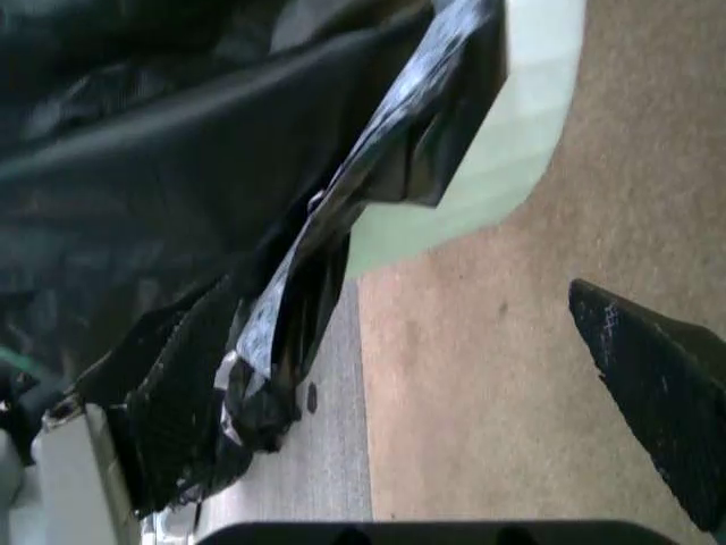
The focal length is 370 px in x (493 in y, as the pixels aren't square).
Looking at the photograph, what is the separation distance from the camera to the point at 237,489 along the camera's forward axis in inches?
60.82

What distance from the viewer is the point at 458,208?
8.29 inches

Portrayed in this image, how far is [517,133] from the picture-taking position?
191 mm

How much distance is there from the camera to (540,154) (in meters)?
0.202

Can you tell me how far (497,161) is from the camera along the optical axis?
0.650 feet

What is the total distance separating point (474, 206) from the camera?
213 mm
